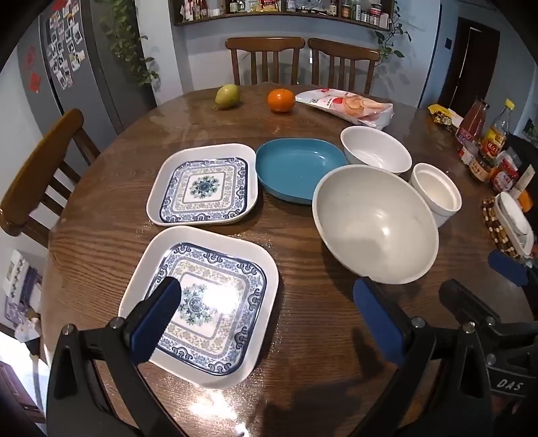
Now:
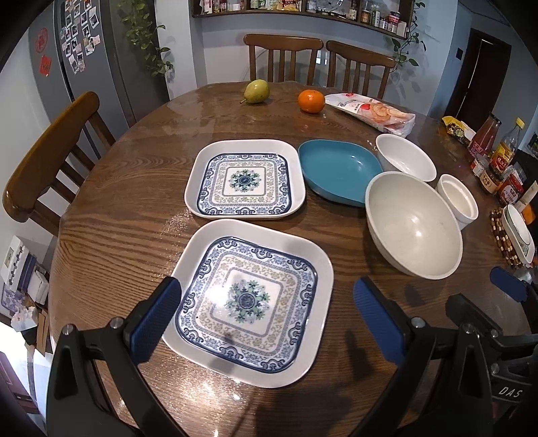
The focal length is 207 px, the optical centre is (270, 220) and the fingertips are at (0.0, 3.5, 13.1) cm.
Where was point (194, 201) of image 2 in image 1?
[156, 210]
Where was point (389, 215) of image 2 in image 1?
[352, 213]
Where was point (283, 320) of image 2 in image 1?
[230, 324]
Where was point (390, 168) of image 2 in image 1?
[354, 162]
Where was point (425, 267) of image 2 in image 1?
[392, 269]
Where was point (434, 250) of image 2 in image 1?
[405, 248]
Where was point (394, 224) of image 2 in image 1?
[360, 222]
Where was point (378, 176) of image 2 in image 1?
[332, 172]
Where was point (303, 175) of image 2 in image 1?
[257, 177]
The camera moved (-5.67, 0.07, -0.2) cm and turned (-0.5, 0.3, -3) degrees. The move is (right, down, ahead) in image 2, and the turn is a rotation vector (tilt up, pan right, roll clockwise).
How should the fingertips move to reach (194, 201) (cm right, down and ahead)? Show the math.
In image 1: (156, 210)
Lens distortion: too large to triangulate
Depth by eye ≈ 25.5 cm
Right of the camera ≈ -9.9 cm
Down from the camera ≈ -2.5 cm
From the fingertips = (right, down, depth) - fingertips = (-9.9, -2.5, 25.5) - (0.0, 3.5, 13.1) = (-9.9, -6.0, 12.4) cm
Between the fingers? no
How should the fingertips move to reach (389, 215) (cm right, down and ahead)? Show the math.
In image 1: (352, 213)
Lens distortion: too large to triangulate
Depth by eye ≈ 22.8 cm
Right of the camera ≈ 14.9 cm
Down from the camera ≈ -0.6 cm
From the fingertips = (right, down, depth) - fingertips = (14.9, -0.6, 22.8) - (0.0, 3.5, 13.1) = (14.9, -4.1, 9.7) cm
Between the fingers? no
